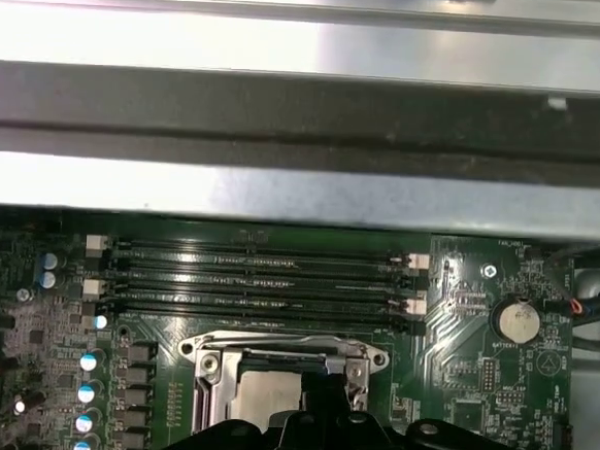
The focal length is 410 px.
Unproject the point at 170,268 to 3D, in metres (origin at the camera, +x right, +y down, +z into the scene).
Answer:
(-0.063, 0.021, 0.199)

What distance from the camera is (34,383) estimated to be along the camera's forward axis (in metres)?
0.196

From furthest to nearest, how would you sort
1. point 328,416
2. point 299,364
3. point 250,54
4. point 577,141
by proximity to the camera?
point 250,54 → point 299,364 → point 328,416 → point 577,141

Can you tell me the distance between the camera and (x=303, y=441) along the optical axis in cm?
9.8

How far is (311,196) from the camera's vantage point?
5.4 cm

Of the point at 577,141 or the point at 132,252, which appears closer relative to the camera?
the point at 577,141

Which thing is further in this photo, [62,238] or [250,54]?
[250,54]

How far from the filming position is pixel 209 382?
19.4 cm

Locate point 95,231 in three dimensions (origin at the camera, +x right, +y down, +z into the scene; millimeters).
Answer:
(-101, 3, 200)

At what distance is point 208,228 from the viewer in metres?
0.200

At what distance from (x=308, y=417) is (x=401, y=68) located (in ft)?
0.606

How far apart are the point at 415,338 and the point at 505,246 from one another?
0.064 m

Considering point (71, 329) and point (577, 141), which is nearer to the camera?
point (577, 141)

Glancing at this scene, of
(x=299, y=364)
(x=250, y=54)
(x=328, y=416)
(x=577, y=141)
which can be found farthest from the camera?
(x=250, y=54)

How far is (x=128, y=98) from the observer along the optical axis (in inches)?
2.08

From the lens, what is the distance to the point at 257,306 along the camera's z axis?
0.650 feet

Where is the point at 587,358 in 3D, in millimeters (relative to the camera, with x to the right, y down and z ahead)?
(153, 72, 215)

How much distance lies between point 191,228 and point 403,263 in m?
0.103

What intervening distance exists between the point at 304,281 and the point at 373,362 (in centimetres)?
5.2

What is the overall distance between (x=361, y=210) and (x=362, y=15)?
0.688ft

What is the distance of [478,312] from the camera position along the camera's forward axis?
201 mm

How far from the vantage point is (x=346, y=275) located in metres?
0.199

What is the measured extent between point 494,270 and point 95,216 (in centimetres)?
19.7
